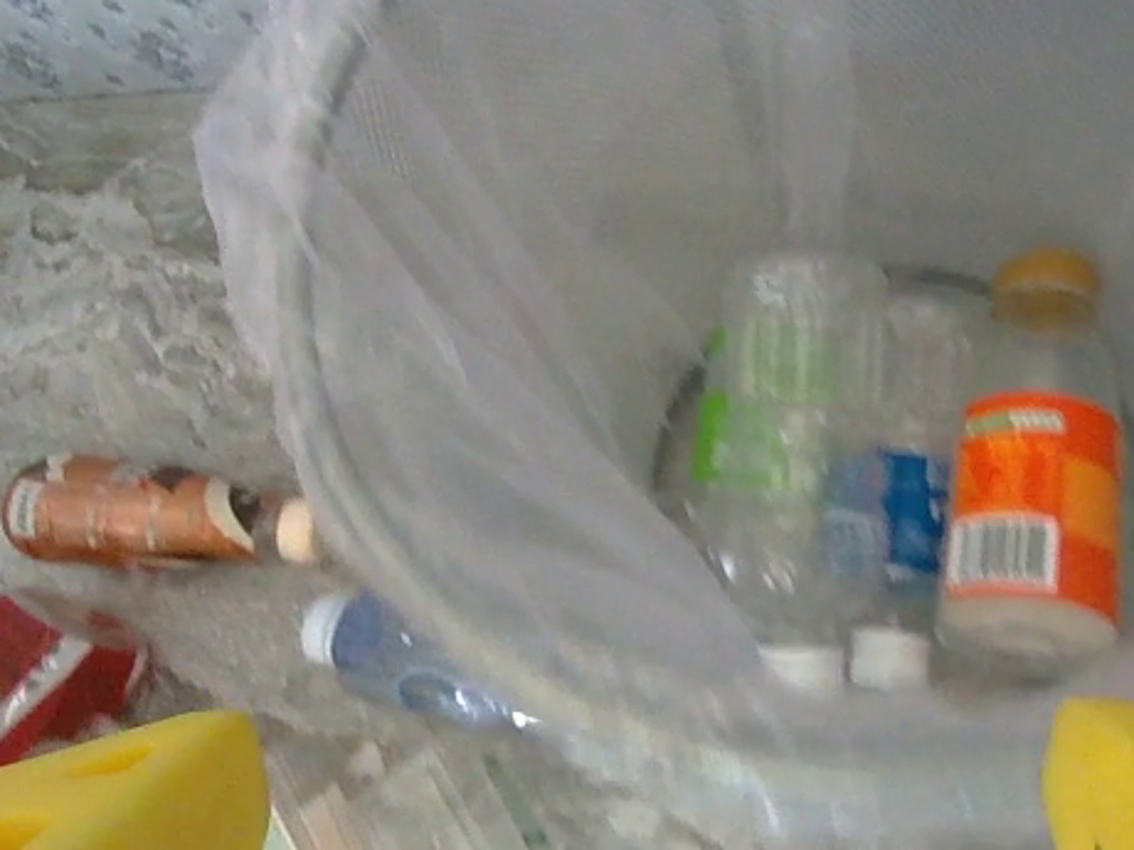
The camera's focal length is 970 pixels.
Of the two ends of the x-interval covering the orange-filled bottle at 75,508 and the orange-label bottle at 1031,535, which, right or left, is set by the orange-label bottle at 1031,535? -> right
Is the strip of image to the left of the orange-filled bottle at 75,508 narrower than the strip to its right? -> yes
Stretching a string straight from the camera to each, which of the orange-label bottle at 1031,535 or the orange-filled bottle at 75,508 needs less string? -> the orange-label bottle
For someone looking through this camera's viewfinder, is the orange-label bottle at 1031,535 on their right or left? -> right
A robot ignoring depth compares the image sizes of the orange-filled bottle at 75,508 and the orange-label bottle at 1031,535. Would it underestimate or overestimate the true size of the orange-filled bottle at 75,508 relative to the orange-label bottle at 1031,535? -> underestimate
